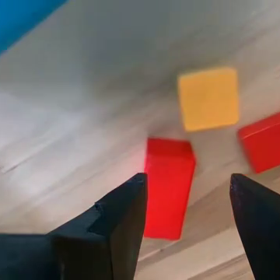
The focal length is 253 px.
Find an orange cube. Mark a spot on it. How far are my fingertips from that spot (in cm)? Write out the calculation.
Where the fingertips would meet: at (193, 186), depth ≈ 11.0 cm
Orange cube: at (209, 98), depth ≈ 13.0 cm
Ahead = object depth - fingertip depth = 13.0 - 11.0 = 2.0 cm
Right of the fingertips ≈ 1.0 cm
Down from the fingertips ≈ -4.2 cm
Straight-line distance = √(ahead² + right² + down²) = √(2.0² + 1.0² + (-4.2)²) = 4.8 cm
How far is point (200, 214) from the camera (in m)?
0.194
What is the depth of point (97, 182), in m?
0.179
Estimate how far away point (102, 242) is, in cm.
5.2
